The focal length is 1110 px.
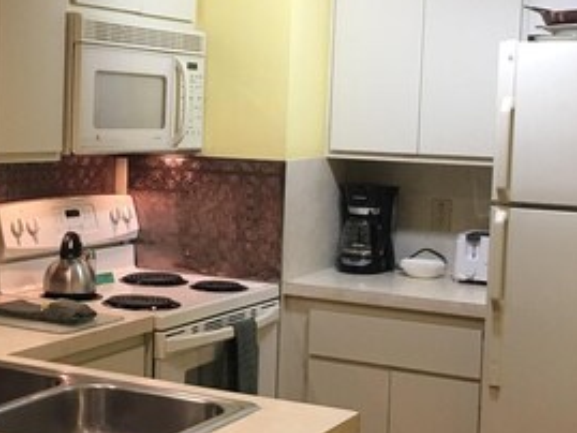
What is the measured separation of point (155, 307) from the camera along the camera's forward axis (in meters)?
3.29

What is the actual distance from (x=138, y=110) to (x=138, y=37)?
0.24 meters

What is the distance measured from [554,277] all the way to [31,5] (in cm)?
170

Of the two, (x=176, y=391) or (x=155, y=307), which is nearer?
(x=176, y=391)

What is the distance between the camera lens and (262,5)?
3.87m

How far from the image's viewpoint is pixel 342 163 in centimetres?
432

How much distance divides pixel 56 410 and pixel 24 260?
1.32 metres

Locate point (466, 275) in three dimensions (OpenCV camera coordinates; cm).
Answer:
(63, 21, 404)

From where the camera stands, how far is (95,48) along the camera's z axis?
131 inches

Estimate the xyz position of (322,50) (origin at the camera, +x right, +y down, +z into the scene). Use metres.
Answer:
(0.12, -0.61, 4.05)

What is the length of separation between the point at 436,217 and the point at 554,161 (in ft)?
3.26

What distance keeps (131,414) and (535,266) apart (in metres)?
1.52

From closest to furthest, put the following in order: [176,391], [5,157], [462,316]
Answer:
1. [176,391]
2. [5,157]
3. [462,316]

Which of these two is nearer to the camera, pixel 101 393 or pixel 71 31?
pixel 101 393

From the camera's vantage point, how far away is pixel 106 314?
10.3 feet

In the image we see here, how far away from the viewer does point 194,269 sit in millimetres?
4061

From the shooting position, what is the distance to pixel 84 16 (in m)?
3.29

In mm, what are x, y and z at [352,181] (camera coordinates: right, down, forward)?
(248, -139, 4372)

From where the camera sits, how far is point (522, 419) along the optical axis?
340 cm

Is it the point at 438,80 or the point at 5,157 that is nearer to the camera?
the point at 5,157

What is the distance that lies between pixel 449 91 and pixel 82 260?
1415 millimetres

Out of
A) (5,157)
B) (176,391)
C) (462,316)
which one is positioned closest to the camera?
(176,391)

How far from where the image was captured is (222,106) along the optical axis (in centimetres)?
394
